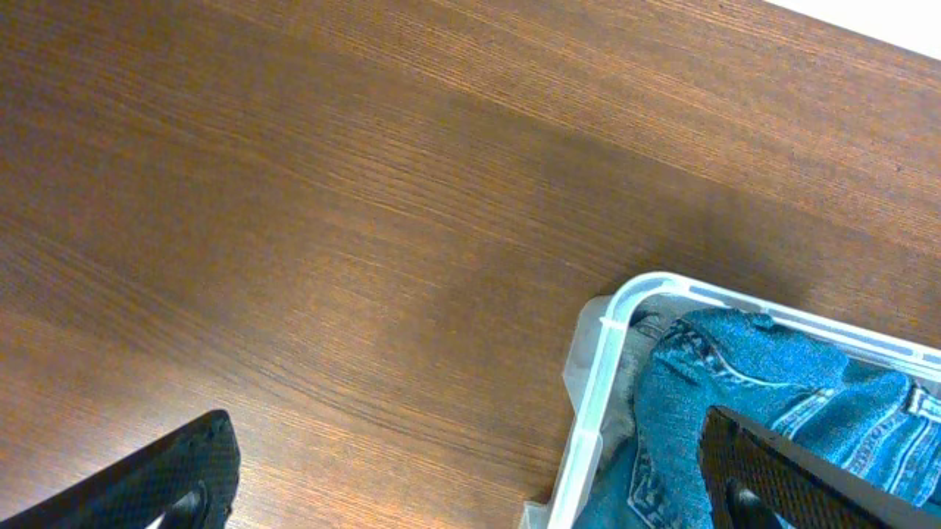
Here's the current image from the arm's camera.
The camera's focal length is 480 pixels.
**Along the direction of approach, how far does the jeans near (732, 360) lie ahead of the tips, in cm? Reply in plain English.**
For the fingertips to be even with the jeans near (732, 360), the arm must advance 12.2 cm.

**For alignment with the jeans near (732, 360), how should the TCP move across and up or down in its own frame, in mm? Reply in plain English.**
To center the jeans near (732, 360) on the tool axis, the gripper moves 131 mm to the right and 75 mm down.

